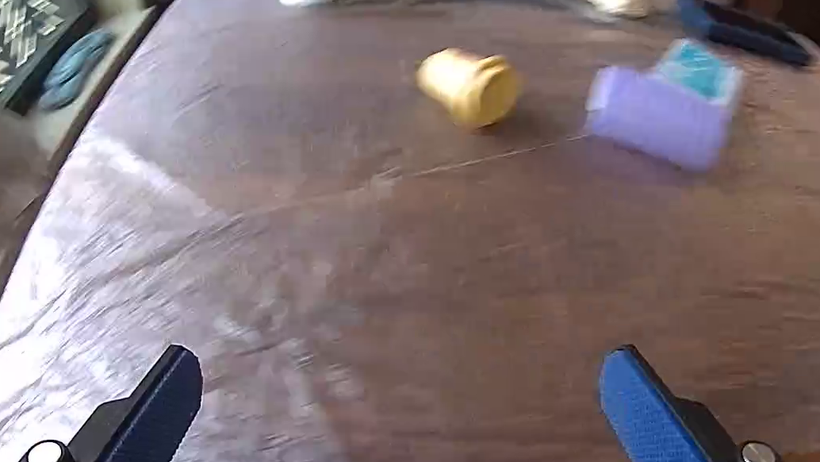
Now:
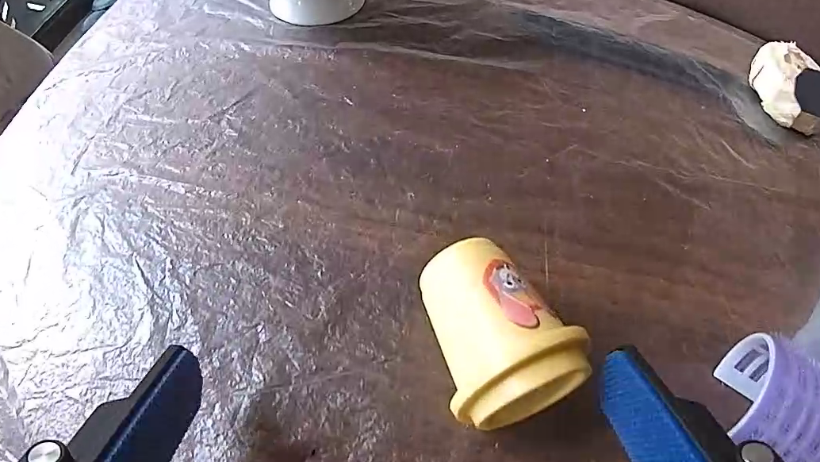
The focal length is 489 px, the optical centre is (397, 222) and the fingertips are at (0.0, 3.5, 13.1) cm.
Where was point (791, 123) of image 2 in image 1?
[626, 10]
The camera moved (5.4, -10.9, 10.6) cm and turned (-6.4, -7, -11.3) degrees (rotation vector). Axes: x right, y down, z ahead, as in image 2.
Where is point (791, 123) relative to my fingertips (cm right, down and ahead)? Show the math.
Match in image 1: (626, 10)
Lens distortion: too large to triangulate
Estimated depth ≈ 18.1 cm
Right of the camera ≈ 19.8 cm
Down from the camera ≈ -5.0 cm
From the fingertips = (right, down, depth) − fingertips = (19.8, -5.0, 18.1) − (0.0, 3.5, 13.1) = (19.8, -8.5, 5.0) cm
If I closed now, would that point be between the fingertips? no
